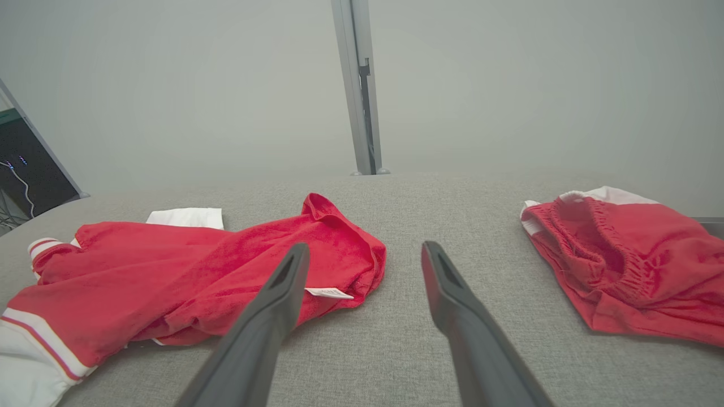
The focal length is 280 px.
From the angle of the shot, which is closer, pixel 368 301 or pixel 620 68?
pixel 368 301

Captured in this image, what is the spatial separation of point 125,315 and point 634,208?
436 millimetres

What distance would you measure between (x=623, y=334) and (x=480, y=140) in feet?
1.866

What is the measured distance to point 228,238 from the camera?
0.229m

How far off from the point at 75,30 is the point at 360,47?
0.692 m

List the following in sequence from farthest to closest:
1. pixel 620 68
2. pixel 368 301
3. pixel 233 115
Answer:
pixel 233 115
pixel 620 68
pixel 368 301

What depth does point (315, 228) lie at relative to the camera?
0.257 metres

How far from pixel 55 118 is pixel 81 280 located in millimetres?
931

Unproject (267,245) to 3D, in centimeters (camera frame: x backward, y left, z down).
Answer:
(-23.8, 7.9, 1.6)

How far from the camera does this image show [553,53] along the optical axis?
54.1cm

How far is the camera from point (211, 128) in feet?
2.428

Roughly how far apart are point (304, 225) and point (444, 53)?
0.527 metres

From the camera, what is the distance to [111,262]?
24.7 centimetres

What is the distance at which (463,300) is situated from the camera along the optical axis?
7.8 cm

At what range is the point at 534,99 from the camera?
0.597 metres

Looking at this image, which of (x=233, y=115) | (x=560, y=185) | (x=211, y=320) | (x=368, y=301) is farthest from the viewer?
(x=233, y=115)

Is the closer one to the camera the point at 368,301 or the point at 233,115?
the point at 368,301

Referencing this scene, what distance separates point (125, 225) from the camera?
0.331 metres

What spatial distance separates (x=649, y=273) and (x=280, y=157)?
75.2cm

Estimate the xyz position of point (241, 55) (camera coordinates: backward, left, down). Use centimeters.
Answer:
(-62.4, 27.0, -39.0)

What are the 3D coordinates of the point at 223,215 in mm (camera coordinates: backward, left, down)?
(-381, 187, -16)

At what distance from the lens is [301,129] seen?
2.335 ft

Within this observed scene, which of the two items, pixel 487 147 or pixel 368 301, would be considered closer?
pixel 368 301
